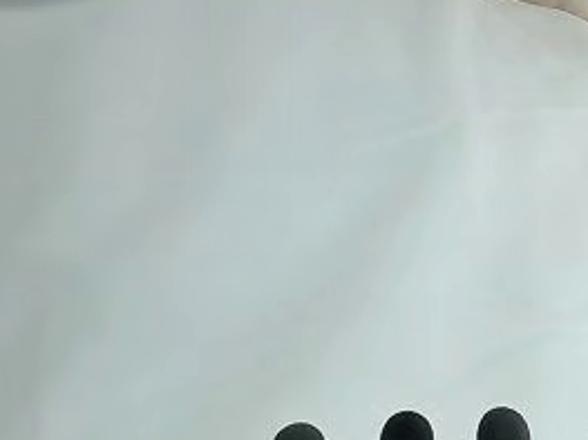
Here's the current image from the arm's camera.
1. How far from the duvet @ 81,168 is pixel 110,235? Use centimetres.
3.2 cm.
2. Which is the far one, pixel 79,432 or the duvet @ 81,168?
The duvet @ 81,168.
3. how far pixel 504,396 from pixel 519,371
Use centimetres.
1.3 cm.
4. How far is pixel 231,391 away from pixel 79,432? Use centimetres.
3.4 cm.
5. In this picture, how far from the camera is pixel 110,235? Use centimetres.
21.6 cm.
